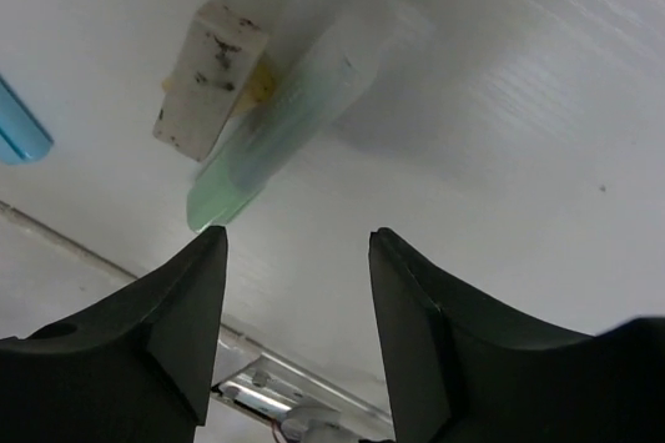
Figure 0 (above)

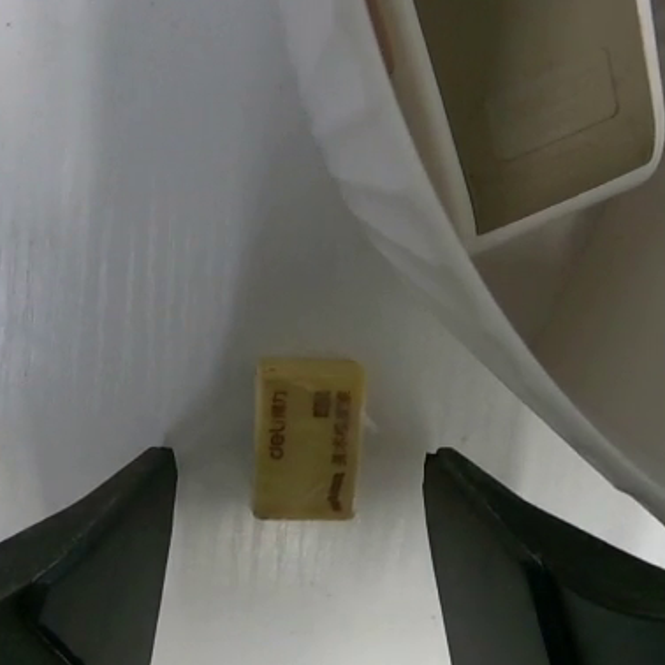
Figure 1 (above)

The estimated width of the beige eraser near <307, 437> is 0.8 in.
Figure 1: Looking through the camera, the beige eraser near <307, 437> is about 5.4 in away.
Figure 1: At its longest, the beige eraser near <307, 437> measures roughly 1.3 in.
